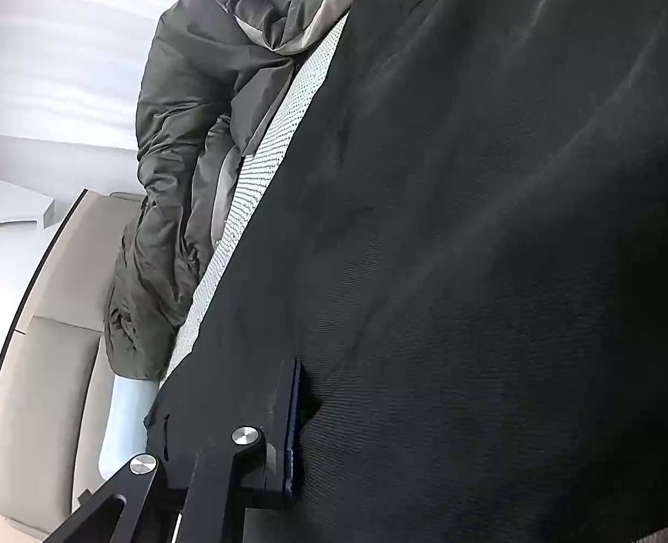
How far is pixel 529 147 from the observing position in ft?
0.312

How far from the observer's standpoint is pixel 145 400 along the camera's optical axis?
83.7cm

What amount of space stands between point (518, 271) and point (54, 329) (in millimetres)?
1643

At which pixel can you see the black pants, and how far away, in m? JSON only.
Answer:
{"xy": [490, 239], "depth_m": 0.095}

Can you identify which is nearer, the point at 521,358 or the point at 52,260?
the point at 521,358

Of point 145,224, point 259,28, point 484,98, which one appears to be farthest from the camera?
point 145,224

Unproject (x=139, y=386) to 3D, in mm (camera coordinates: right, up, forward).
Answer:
(-597, -353, 853)

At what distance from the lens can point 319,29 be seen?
0.402 meters

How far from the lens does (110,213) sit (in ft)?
6.092

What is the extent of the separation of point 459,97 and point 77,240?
2.101 metres

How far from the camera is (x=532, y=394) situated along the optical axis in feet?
0.225

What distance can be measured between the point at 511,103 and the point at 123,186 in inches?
100.58

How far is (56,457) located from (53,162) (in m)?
1.891

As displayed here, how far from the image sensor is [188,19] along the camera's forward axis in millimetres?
506

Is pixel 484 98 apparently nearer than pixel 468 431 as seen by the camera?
No

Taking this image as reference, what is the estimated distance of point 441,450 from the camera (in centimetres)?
7.9

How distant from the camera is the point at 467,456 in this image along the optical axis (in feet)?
0.241

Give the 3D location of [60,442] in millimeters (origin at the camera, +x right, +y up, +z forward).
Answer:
(-965, -599, 755)
